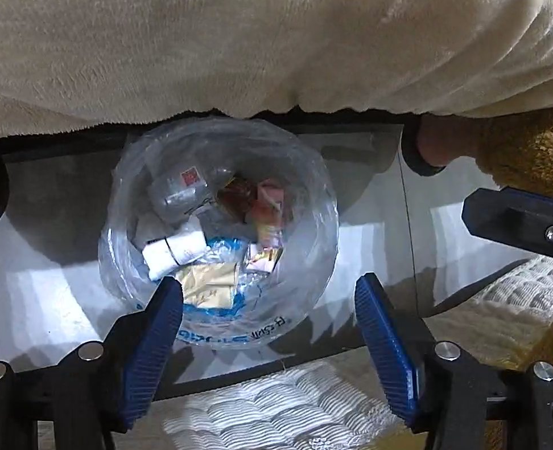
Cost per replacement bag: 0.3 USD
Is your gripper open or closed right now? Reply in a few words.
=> It is open
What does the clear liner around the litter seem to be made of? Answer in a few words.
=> Thin clear plastic
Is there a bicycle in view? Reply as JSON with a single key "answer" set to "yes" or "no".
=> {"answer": "no"}
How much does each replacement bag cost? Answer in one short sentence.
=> Each replacement bag costs 0.3 USD.
From the camera, how far is the point at (x=396, y=360) (cm)? Roughly is fine.
=> 8 cm.
